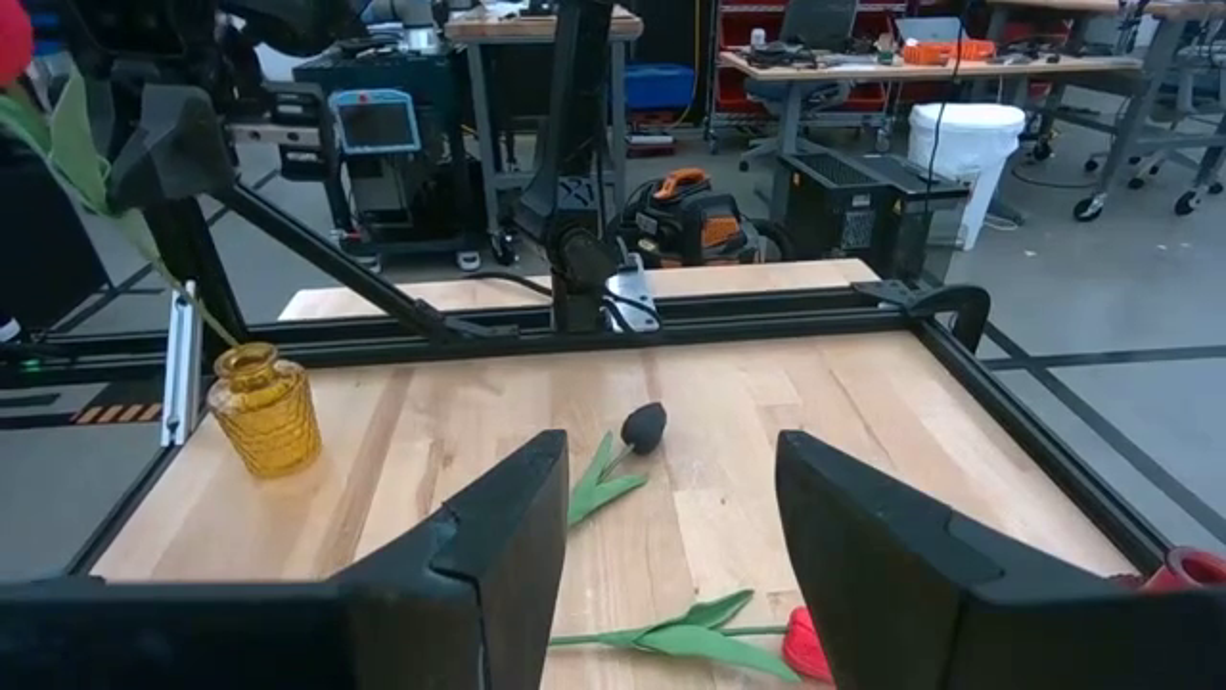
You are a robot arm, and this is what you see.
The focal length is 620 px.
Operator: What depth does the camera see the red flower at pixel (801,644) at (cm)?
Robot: 35.3cm
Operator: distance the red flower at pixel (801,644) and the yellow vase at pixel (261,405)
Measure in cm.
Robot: 42.1cm
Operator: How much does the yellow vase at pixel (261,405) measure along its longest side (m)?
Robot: 0.108m
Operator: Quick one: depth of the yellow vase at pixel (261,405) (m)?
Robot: 0.479m
